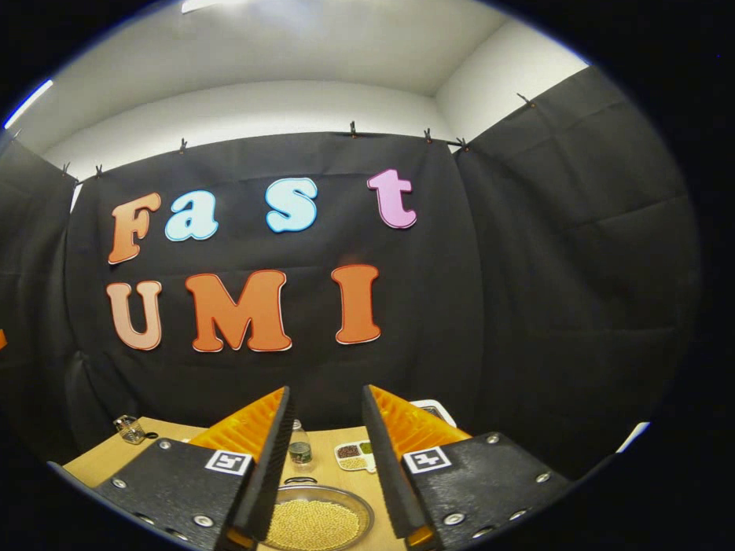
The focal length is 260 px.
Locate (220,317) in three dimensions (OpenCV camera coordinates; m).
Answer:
(-0.499, 0.168, 0.748)

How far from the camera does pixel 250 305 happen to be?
0.784 meters

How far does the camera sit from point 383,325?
3.001ft

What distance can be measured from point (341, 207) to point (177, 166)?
0.781m

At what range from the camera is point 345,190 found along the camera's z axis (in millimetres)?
916

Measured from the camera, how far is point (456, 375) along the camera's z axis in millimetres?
926

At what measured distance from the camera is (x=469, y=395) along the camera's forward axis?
924 millimetres

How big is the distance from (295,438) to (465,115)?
225.0 centimetres

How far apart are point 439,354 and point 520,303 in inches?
15.08

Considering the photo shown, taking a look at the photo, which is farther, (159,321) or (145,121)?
(145,121)

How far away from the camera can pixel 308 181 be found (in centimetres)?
88.6

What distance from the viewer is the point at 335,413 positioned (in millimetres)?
830

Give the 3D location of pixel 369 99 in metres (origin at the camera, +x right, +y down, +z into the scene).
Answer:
(0.098, -1.517, 1.483)

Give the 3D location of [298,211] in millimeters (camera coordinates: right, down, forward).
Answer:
(-244, -264, 864)

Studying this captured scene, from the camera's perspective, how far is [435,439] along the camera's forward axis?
85mm

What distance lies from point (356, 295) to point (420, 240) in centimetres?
35.9

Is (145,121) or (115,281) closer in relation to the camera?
(115,281)

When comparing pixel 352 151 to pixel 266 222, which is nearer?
pixel 266 222

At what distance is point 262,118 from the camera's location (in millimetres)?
1197

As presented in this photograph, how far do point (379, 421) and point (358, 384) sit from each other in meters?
0.853

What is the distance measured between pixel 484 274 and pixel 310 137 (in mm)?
997
